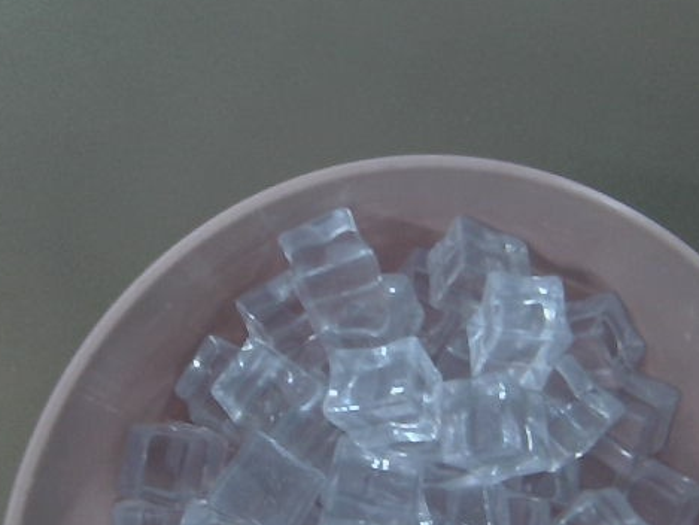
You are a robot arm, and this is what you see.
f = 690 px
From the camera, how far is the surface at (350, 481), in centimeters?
That's 18.3 cm.

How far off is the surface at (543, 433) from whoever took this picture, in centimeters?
Roughly 18.5 cm from the viewpoint.

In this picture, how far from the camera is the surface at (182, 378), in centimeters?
That's 20.0 cm.

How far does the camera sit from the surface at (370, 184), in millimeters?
Roughly 179 mm from the viewpoint.

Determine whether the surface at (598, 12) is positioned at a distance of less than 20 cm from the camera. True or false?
False.

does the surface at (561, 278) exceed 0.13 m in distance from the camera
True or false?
True.

